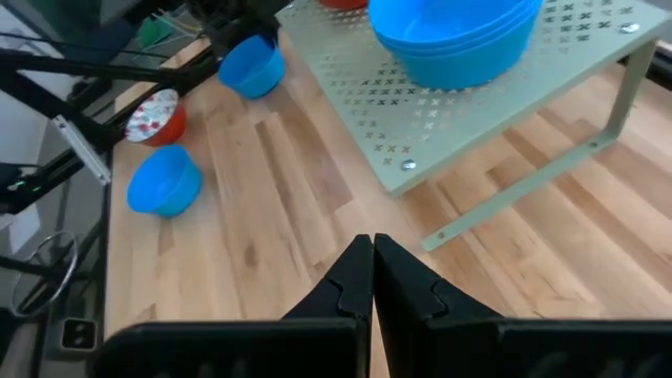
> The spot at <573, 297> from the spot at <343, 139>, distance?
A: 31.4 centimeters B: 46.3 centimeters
A: 31.4 centimeters
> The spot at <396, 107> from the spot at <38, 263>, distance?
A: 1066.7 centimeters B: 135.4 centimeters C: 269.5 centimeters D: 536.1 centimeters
C: 269.5 centimeters
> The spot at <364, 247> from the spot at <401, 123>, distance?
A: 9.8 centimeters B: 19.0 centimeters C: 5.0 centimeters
B: 19.0 centimeters
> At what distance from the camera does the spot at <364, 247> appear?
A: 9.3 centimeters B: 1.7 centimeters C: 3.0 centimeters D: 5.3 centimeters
A: 9.3 centimeters
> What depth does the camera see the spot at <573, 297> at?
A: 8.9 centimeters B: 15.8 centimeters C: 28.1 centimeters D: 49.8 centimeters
C: 28.1 centimeters
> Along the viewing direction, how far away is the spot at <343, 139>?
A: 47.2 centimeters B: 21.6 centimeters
A: 47.2 centimeters
